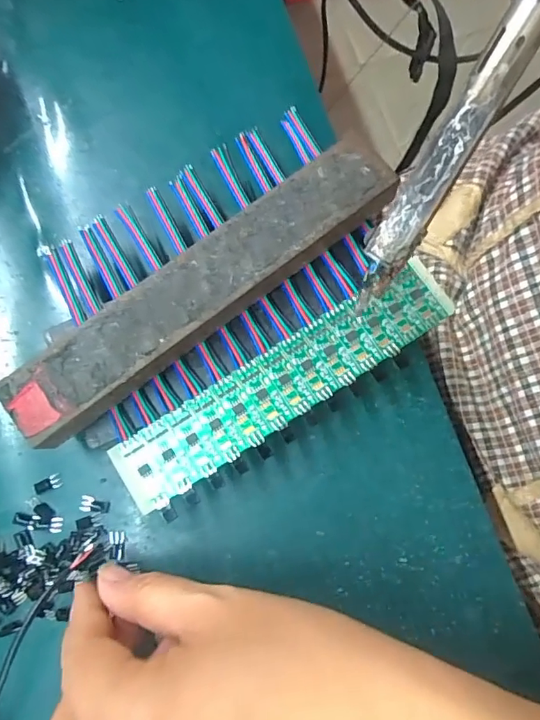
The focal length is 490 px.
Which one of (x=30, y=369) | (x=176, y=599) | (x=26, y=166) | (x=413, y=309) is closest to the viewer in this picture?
(x=176, y=599)

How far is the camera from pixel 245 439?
8.36 inches

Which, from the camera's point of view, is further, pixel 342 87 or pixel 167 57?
pixel 342 87

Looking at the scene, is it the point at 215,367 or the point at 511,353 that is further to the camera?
the point at 511,353

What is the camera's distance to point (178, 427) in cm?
21.5

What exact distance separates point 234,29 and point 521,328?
9.31 inches

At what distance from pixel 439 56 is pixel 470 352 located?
0.949 feet

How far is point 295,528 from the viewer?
22.1 centimetres

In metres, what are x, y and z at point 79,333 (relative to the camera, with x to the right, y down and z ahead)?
(-0.078, -0.010, 0.206)

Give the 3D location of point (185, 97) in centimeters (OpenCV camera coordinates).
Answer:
(-4.6, -14.3, 27.8)

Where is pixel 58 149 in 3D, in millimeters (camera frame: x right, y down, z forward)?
(-110, -109, 265)

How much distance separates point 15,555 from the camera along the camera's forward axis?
0.218m

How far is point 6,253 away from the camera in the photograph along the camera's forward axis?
25.3cm

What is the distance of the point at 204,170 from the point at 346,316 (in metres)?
0.111

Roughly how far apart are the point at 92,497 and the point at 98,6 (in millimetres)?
265

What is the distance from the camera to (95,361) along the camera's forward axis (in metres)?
0.202

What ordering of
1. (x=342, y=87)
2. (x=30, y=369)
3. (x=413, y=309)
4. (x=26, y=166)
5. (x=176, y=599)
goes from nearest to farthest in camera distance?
1. (x=176, y=599)
2. (x=30, y=369)
3. (x=413, y=309)
4. (x=26, y=166)
5. (x=342, y=87)

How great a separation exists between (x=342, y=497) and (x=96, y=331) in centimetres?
13.0

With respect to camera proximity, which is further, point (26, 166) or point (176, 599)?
point (26, 166)

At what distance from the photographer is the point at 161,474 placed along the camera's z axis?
210 mm

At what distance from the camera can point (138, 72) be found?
0.910 feet

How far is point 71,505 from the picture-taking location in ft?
0.736

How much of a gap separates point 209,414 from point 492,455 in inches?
7.26
